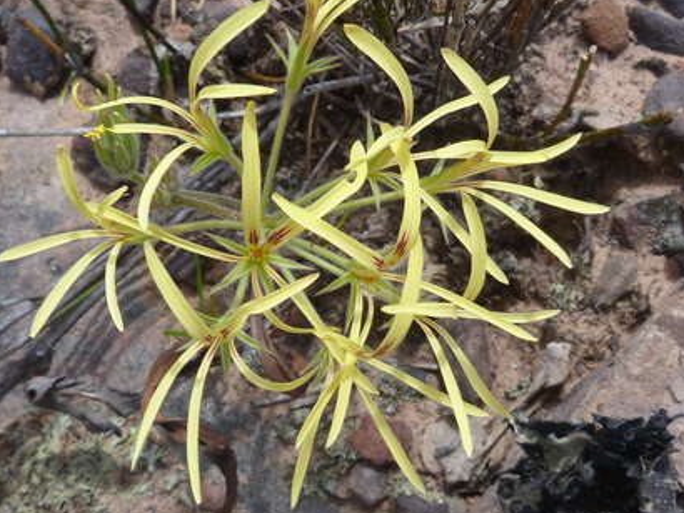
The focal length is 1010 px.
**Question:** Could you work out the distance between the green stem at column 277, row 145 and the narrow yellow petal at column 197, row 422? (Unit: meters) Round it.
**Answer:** 0.05 m

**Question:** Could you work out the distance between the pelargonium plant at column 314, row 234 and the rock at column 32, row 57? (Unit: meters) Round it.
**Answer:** 0.11 m

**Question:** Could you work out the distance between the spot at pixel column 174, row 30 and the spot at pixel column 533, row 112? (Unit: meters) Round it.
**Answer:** 0.08 m

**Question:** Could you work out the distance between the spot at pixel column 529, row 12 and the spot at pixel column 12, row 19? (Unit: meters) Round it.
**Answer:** 0.12 m

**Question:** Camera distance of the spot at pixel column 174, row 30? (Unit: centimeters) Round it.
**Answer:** 23 cm

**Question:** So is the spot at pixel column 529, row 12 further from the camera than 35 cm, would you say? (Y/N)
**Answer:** N

